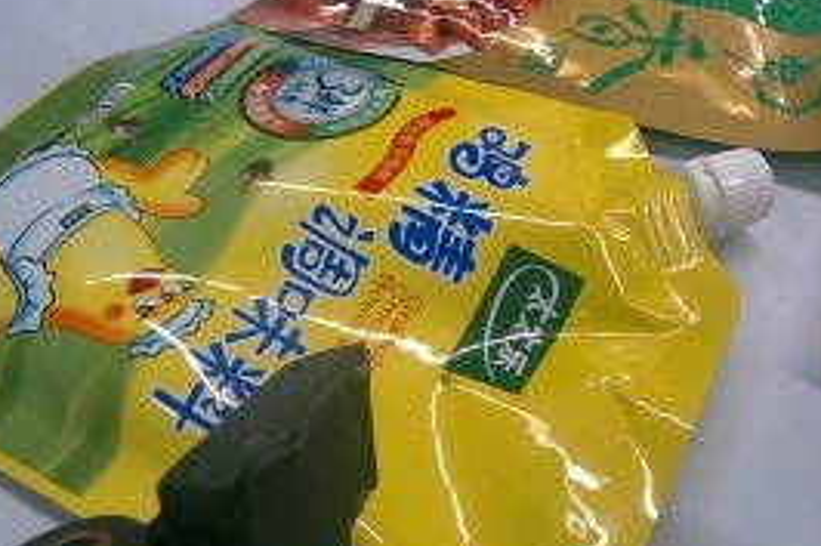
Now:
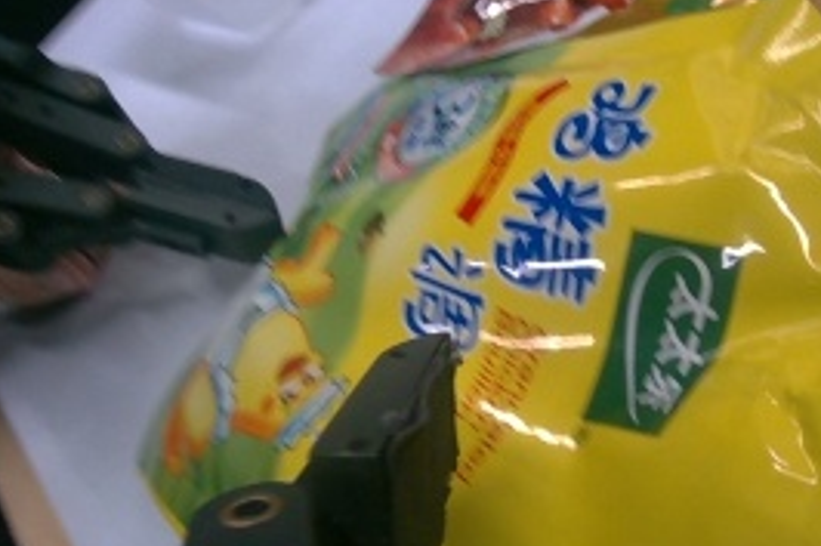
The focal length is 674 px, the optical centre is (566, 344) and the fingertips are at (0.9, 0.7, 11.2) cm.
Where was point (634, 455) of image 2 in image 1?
[489, 401]
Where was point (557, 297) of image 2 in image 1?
[437, 274]
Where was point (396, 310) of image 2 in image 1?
[275, 249]
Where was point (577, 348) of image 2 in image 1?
[446, 316]
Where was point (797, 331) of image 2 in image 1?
[608, 337]
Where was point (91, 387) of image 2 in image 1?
out of view
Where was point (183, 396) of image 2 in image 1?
out of view
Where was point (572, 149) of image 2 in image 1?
[465, 170]
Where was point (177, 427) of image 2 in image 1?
out of view
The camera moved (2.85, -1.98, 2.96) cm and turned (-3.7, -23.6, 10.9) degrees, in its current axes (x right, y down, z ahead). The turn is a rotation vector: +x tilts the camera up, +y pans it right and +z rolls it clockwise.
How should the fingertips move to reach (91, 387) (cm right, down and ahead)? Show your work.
In image 1: out of view, so can't triangulate
Depth by eye ≈ 23.2 cm
Right of the camera ≈ -16.6 cm
Down from the camera ≈ 1.5 cm
Offset = (right, down, depth) - fingertips = (-16.6, 1.5, 23.2) - (0.9, 0.7, 11.2) = (-17.5, 0.8, 12.0) cm
Between the fingers? no
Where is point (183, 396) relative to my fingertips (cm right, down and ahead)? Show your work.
In image 1: out of view, so can't triangulate
Depth by eye ≈ 17.0 cm
Right of the camera = (x - centre x) · depth / focal length = (183 - 566) · 17.0 / 674 = -9.7 cm
Down from the camera = (y - centre y) · depth / focal length = (396 - 344) · 17.0 / 674 = 1.3 cm
Offset = (right, down, depth) - fingertips = (-9.7, 1.3, 17.0) - (0.9, 0.7, 11.2) = (-10.6, 0.6, 5.8) cm
Between the fingers? no
